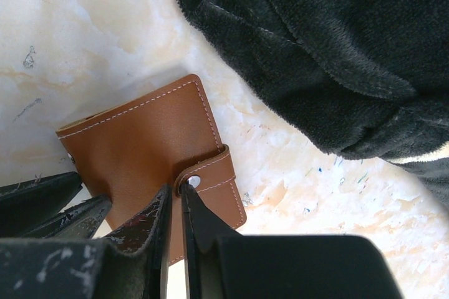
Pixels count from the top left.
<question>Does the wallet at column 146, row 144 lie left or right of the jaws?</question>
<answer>Left</answer>
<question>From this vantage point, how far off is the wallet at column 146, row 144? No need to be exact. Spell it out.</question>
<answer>Fifteen centimetres</answer>
